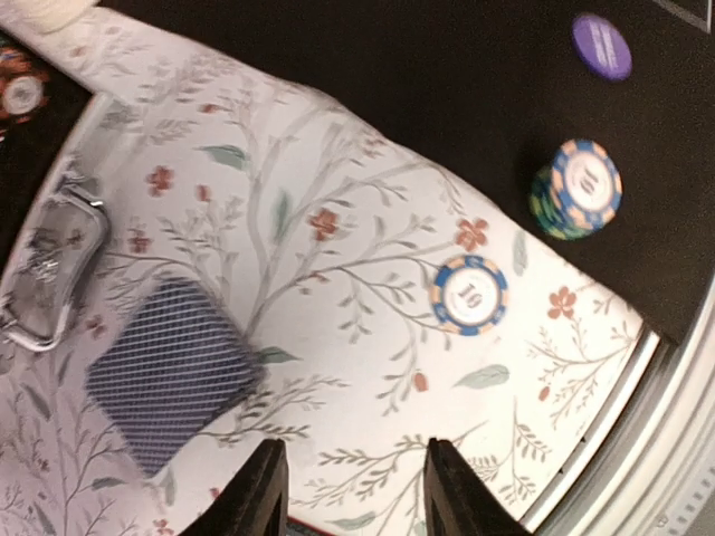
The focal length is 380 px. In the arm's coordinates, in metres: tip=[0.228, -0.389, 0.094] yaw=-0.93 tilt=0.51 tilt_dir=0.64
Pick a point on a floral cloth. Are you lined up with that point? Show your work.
Floral cloth: at (254, 190)
Spot straight below the gripper: (356, 379)
Offset right in the image ≈ -0.052 m
Offset up in the image ≈ 0.095 m
Image right, in the arm's axes = (cos(yaw), sin(yaw)) = (cos(-0.93), sin(-0.93)) = (0.598, -0.802)
Image up, in the arm's axes = (-sin(yaw), cos(yaw)) = (0.802, 0.598)
Move = offset right × image right + offset up × image up = -0.052 × (0.598, -0.802) + 0.095 × (0.802, 0.598) = (0.045, 0.099) m
Goal = tip + move = (0.228, -0.389) + (0.045, 0.099) = (0.273, -0.290) m
Distance to move = √(0.045² + 0.099²) = 0.109 m
Lined up (within 0.02 m)? 0.109 ≥ 0.02, so no
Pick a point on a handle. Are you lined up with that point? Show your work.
Handle: at (73, 194)
Spot straight below the gripper: (356, 379)
Offset right in the image ≈ -0.153 m
Offset up in the image ≈ 0.094 m
Image right, in the arm's axes = (cos(yaw), sin(yaw)) = (cos(-0.93), sin(-0.93)) = (0.598, -0.802)
Image up, in the arm's axes = (-sin(yaw), cos(yaw)) = (0.802, 0.598)
Move = offset right × image right + offset up × image up = -0.153 × (0.598, -0.802) + 0.094 × (0.802, 0.598) = (-0.016, 0.179) m
Goal = tip + move = (0.228, -0.389) + (-0.016, 0.179) = (0.212, -0.210) m
Distance to move = √((-0.016)² + 0.179²) = 0.180 m
Lined up (within 0.02 m)? 0.180 ≥ 0.02, so no
